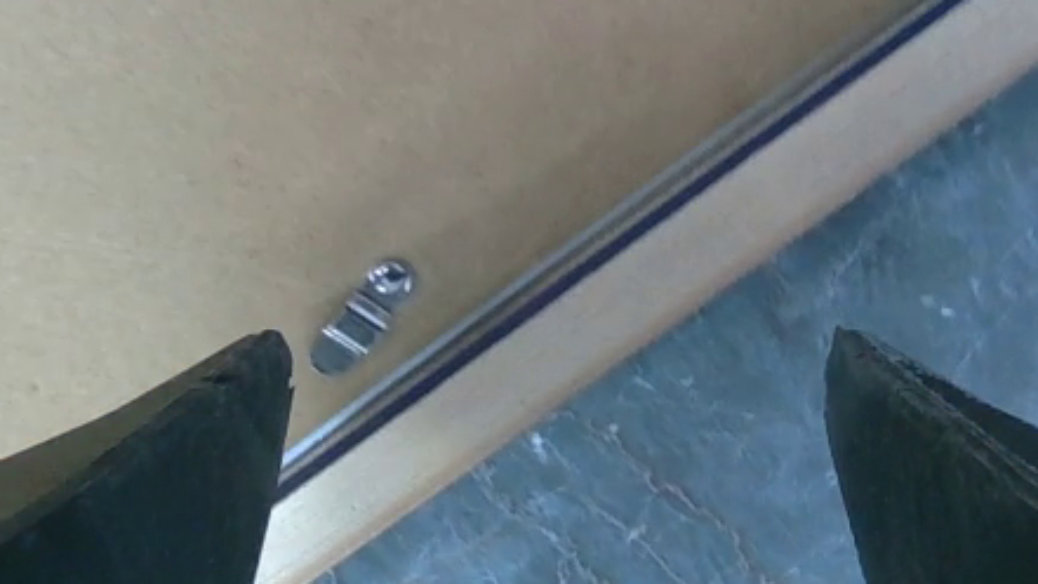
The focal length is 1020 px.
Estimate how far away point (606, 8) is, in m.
0.15
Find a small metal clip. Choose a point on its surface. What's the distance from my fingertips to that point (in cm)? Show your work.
Where the fingertips would meet: at (554, 352), depth ≈ 14.9 cm
Small metal clip: at (363, 319), depth ≈ 16.5 cm
Forward = object depth − fingertip depth = 16.5 − 14.9 = 1.6 cm
Right of the fingertips ≈ -3.1 cm
Down from the fingertips ≈ -0.3 cm
Straight-line distance = √(forward² + right² + down²) = √(1.6² + (-3.1)² + (-0.3)²) = 3.5 cm
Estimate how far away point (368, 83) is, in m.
0.15
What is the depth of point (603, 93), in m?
0.16
